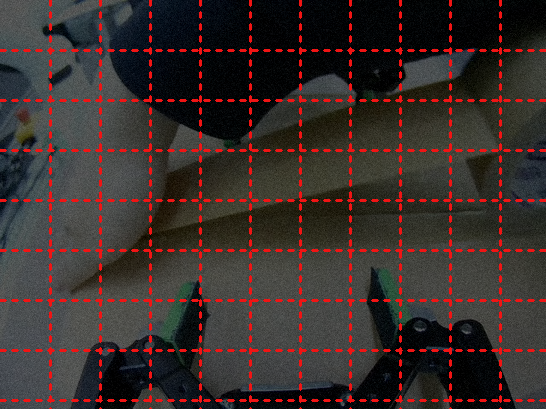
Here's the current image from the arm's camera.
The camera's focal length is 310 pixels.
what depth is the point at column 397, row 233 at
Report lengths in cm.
17.7
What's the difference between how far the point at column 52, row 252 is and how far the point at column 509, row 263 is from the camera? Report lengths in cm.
15.1
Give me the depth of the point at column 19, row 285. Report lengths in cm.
27.3
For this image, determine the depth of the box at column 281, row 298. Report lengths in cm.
15.8
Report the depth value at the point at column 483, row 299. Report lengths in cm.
13.7
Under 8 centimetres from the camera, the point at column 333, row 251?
Nope.
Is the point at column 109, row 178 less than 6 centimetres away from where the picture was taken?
Nope.
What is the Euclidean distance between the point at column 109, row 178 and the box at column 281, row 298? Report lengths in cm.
10.9
